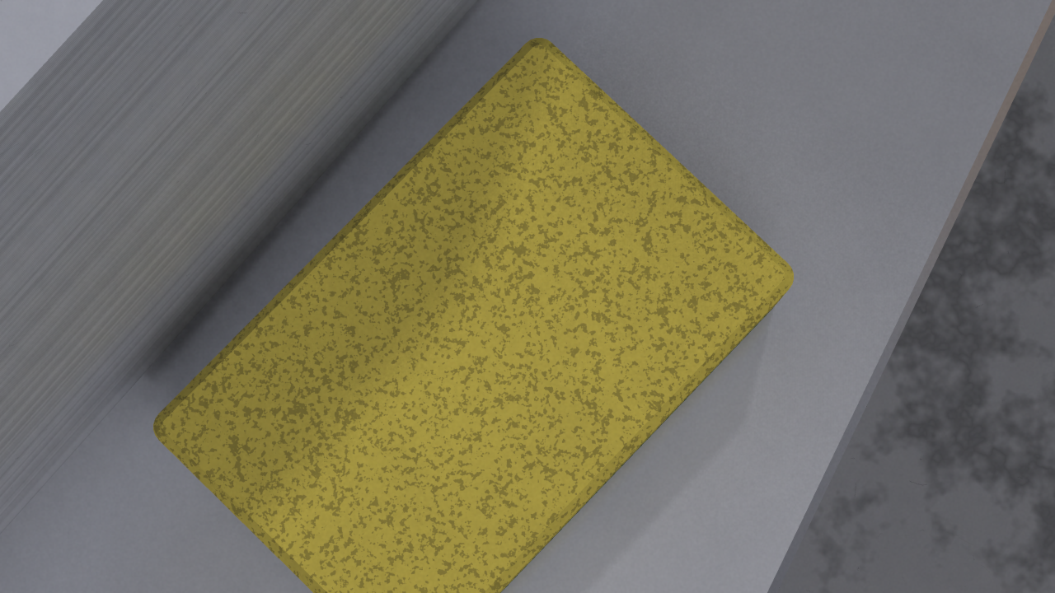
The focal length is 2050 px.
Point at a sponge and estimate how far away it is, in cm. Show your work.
Position in the image: (476, 344)
Edges: (276, 556), (673, 156)
Size in pixels = √((673 - 276)² + (556 - 156)²) = 564 px
True size ≈ 10.9 cm
Distance from the camera = focal length × true size / size in pixels = 2050 × 10.9 / 564 = 39.6 cm
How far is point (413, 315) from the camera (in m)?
0.40
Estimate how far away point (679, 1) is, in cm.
43.7
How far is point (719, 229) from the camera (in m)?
0.40
